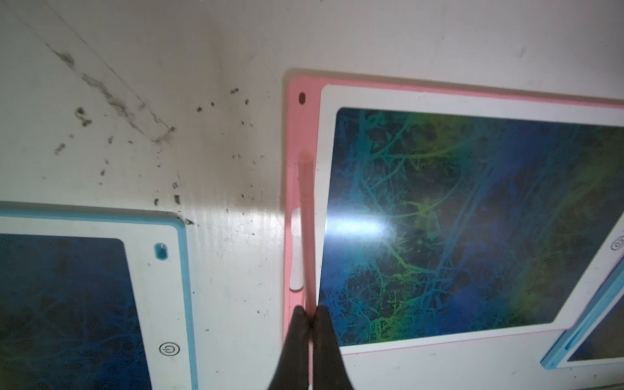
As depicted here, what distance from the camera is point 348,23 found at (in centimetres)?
9.9

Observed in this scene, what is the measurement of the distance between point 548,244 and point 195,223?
0.253m

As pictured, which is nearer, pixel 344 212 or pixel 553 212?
pixel 344 212

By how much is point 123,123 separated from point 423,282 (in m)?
0.204

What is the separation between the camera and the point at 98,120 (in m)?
0.099

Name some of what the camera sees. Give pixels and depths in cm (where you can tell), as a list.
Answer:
- pink stylus [307, 220]
- pink tablet [304, 117]: 10.7 cm

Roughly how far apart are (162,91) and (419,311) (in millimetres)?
216

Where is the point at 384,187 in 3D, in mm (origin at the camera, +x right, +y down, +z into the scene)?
(43, -3, 128)

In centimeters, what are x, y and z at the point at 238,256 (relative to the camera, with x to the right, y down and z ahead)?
(-4.5, 3.7, 13.6)

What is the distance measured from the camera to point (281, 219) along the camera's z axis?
131mm

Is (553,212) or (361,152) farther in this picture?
(553,212)

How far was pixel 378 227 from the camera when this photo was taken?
0.453ft

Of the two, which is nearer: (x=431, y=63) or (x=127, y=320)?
(x=431, y=63)

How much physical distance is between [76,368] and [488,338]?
334mm

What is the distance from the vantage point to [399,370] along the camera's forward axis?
0.681 feet

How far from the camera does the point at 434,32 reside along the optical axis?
105mm

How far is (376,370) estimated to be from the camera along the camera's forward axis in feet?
0.665

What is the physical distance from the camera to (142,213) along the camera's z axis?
117 millimetres
